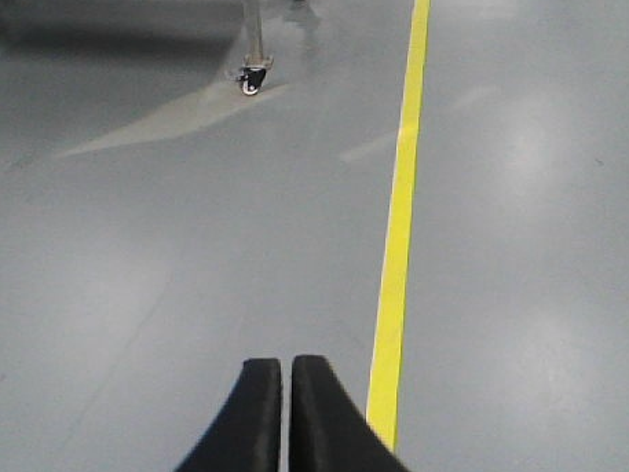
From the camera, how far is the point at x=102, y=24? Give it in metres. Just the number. 2.56
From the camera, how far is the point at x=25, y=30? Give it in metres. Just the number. 2.54
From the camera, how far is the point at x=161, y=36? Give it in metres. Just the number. 2.47
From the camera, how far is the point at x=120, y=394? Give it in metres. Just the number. 1.30
